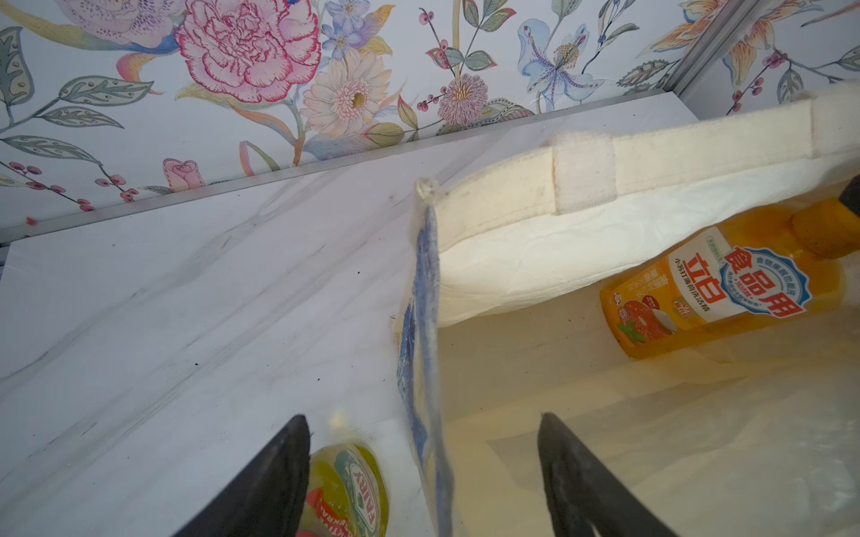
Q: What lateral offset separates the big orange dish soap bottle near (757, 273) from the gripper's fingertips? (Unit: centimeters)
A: 24.2 cm to the right
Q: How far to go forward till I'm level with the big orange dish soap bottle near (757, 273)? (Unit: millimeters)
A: roughly 130 mm
